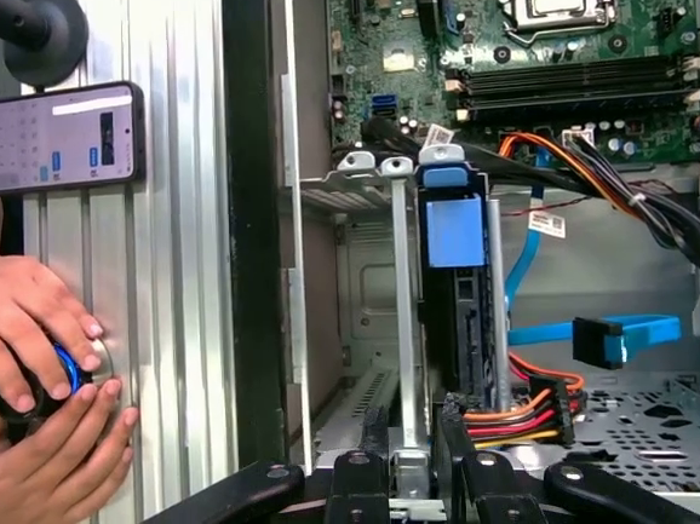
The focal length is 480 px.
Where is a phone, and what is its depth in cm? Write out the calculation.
Pixel: (69, 137)
Edge pixels: (64, 90), (73, 186)
Apparent size = sqrt((73 - 64)^2 + (186 - 90)^2) = 96 px
True size ≈ 7.8 cm
Distance = focal length * true size / apparent size = 480 * 7.8 / 96 = 39.0 cm
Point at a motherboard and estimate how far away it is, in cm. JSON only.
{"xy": [529, 15], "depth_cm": 31.8}
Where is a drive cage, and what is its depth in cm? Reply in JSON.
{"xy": [405, 306], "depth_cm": 19.2}
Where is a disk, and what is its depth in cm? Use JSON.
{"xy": [453, 234], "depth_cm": 18.8}
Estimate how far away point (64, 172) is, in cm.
37.6
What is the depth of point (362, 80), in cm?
33.7
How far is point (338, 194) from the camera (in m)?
0.248
